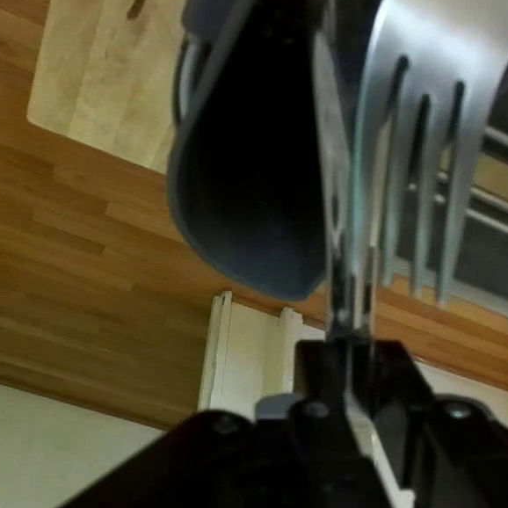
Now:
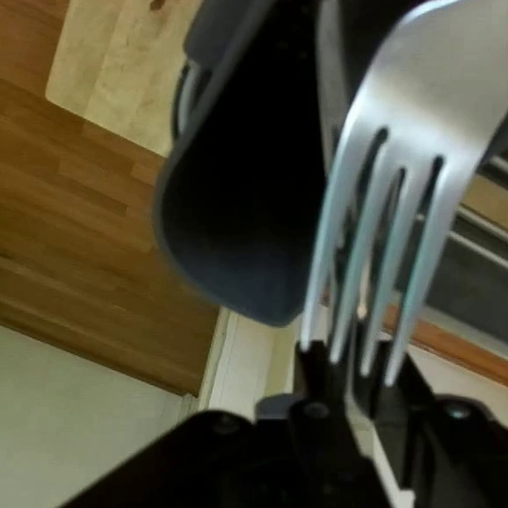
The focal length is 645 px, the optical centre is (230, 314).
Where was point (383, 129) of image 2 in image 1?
[403, 57]
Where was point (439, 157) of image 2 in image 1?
[460, 82]
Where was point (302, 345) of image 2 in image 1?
moved
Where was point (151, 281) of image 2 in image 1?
[135, 319]
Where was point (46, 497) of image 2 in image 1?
out of view
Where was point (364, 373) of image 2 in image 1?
moved
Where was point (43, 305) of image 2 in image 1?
[28, 355]
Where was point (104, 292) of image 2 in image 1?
[88, 335]
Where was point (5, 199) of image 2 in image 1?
out of view
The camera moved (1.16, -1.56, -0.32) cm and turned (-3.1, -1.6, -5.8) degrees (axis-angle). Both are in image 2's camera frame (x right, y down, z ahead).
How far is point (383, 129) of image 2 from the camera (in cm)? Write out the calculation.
In image 1: (403, 57)
Lens distortion: small
With the camera's turn undone = (403, 57) rotated by (3.1, 1.6, 5.8) degrees = (454, 34)
Shift in y = 34 - 129 = -95 px
Pixels from centre = 34 - 314 = -280 px
Depth = (focal length · move down - pixels from centre · move ahead) / shift = (645 · (-1.56) - (-280) · (-0.32)) / (-95) = (-1006.2 - 89.6) / (-95) = -1095.8 / (-95) = 11.5 cm
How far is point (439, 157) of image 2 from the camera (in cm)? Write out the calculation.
In image 1: (460, 82)
Lens distortion: small
With the camera's turn undone = (460, 82) rotated by (3.1, 1.6, 5.8) degrees = (510, 65)
Shift in y = 65 - 157 = -92 px
Pixels from centre = 65 - 314 = -249 px
Depth = (focal length · move down - pixels from centre · move ahead) / shift = (645 · (-1.56) - (-249) · (-0.32)) / (-92) = (-1006.2 - 79.68) / (-92) = -1085.88 / (-92) = 11.8 cm
